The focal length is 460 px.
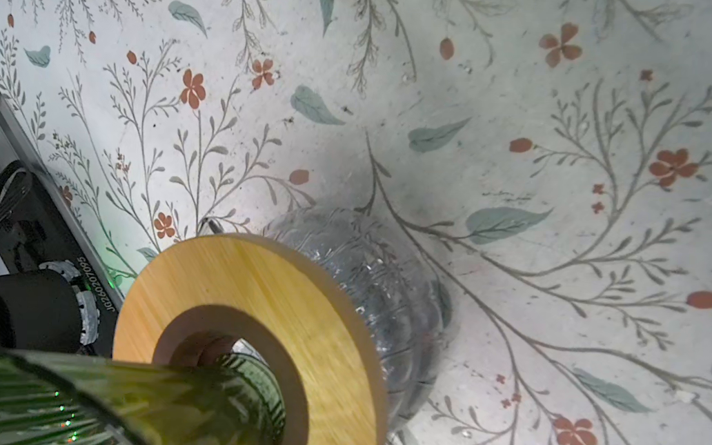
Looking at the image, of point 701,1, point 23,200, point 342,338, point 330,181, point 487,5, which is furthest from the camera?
point 23,200

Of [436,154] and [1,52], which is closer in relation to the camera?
[436,154]

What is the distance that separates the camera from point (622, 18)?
200mm

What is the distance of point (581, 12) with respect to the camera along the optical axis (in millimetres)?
204

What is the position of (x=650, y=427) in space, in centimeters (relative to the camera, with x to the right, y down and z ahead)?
(11.3, 7.7, 20.1)

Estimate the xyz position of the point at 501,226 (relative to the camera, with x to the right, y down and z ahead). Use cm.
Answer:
(5.9, 0.3, 21.5)

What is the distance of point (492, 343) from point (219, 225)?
0.154 metres

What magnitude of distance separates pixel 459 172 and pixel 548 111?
3.9cm

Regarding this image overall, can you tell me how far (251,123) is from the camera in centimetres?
25.1

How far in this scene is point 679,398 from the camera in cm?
19.7

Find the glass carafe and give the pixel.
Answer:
(390, 286)

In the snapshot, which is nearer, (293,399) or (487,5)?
(293,399)

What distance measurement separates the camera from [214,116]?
25.9 cm

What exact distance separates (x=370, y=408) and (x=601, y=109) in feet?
0.477

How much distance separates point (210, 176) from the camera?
26.2 cm

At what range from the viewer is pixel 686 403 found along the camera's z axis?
0.646 ft

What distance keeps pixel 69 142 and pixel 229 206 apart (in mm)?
138

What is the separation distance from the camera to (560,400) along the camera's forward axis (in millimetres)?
210
